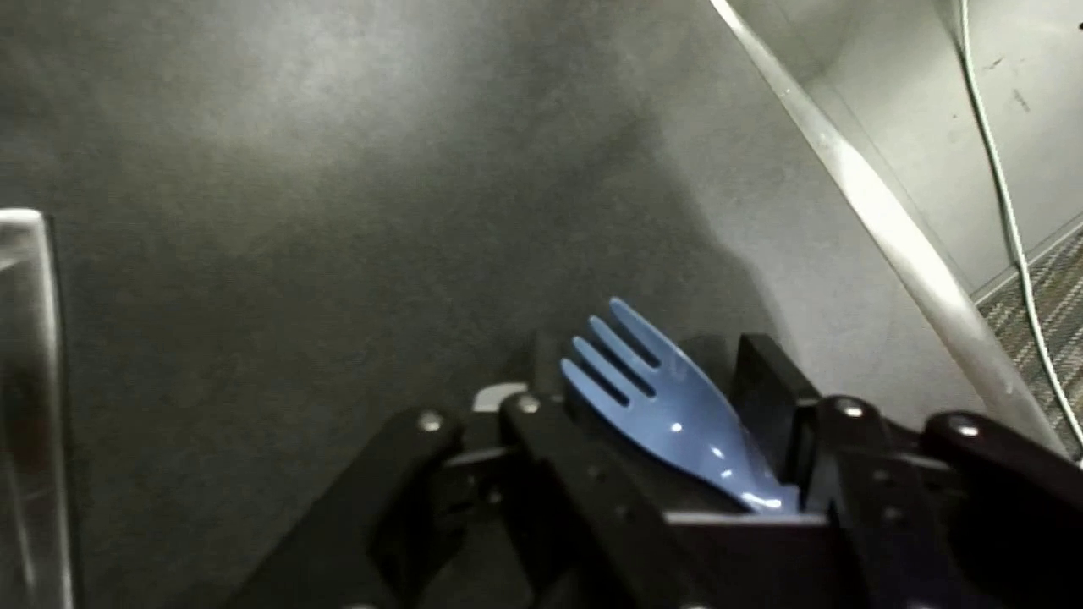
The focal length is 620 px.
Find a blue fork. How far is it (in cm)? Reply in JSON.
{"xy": [682, 421], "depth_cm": 16.1}
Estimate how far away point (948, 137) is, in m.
1.07
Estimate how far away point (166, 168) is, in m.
0.16
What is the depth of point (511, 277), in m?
0.17
